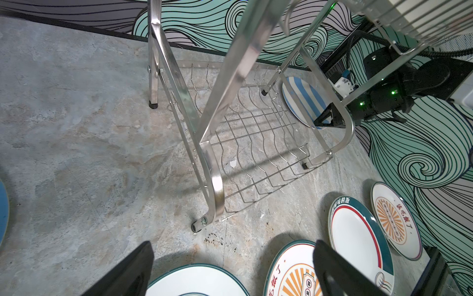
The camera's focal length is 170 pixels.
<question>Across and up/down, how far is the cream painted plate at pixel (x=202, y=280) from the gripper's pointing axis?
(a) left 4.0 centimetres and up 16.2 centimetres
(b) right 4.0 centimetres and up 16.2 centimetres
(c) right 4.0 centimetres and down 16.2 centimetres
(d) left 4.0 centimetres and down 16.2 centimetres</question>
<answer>d</answer>
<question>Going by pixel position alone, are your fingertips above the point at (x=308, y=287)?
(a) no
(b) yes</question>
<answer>b</answer>
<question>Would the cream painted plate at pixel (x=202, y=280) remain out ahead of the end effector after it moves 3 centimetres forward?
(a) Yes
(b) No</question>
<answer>a</answer>
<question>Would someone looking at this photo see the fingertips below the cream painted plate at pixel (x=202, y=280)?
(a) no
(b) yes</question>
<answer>a</answer>
